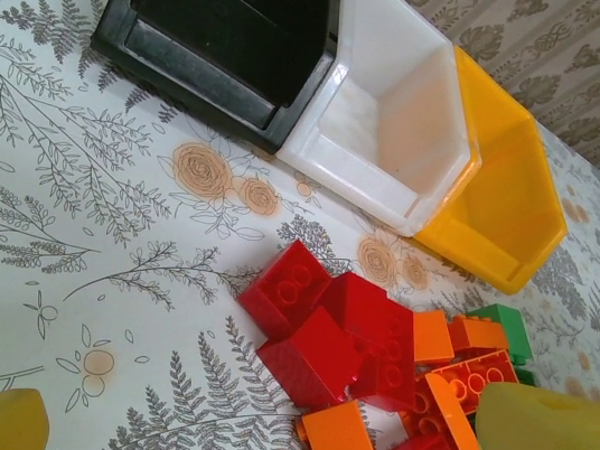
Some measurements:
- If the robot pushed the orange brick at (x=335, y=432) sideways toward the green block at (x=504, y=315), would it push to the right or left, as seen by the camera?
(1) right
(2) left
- (1)
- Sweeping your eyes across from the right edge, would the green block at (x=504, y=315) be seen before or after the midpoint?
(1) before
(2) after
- (1)
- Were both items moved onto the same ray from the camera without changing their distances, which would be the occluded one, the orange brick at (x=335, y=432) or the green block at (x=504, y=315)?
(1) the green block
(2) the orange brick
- (1)
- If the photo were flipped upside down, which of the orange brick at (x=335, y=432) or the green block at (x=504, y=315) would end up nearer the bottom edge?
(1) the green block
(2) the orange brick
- (1)
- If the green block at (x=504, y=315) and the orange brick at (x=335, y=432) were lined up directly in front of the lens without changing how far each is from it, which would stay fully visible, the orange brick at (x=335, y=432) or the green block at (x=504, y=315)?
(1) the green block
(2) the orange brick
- (2)
